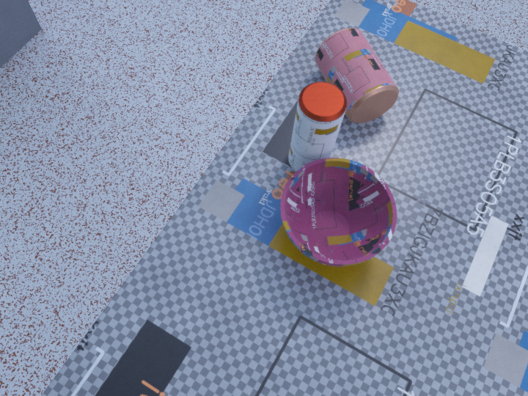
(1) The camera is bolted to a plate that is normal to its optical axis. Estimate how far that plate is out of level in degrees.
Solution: 26
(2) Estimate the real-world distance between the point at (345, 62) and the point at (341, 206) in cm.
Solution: 18.7
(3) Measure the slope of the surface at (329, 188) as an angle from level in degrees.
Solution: 51
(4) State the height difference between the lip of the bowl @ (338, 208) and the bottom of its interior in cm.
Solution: 6.0
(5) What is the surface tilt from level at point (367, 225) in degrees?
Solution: 49
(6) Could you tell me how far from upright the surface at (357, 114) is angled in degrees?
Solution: 0
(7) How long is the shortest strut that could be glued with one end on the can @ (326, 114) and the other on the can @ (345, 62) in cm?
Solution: 4.5
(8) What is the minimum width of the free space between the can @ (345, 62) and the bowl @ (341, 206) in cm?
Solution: 8.6
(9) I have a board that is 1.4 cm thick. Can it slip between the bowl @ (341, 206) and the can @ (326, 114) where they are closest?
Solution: no
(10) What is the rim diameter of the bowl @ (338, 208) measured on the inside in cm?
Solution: 12.2
